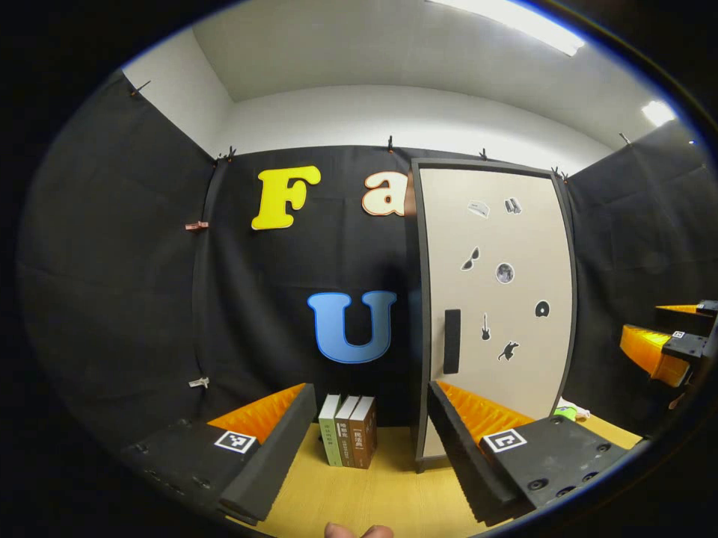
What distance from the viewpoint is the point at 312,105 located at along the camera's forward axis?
1.047 meters

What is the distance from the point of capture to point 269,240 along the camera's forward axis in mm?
897

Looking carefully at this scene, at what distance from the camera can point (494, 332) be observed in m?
0.420

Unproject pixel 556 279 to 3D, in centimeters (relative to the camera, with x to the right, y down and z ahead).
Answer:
(45.0, 2.4, 40.9)

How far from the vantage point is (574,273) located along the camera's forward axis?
0.383 metres

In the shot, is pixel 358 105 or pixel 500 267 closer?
pixel 500 267

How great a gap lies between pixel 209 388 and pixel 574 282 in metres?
1.225

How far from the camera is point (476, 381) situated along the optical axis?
1.361 ft

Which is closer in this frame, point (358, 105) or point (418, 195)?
point (418, 195)

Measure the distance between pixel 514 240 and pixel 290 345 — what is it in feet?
2.728

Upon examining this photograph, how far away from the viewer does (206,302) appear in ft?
2.559

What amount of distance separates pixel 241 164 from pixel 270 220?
40.3 centimetres

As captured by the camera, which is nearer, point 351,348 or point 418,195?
point 418,195

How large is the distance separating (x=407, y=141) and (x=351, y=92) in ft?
1.851

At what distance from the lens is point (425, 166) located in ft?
1.618

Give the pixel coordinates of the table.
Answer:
(372,493)

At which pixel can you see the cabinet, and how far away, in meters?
(499,300), 0.426 meters

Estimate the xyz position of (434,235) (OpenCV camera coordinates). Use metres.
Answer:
(0.152, -0.077, 0.465)

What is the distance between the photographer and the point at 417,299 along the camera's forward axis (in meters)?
0.516
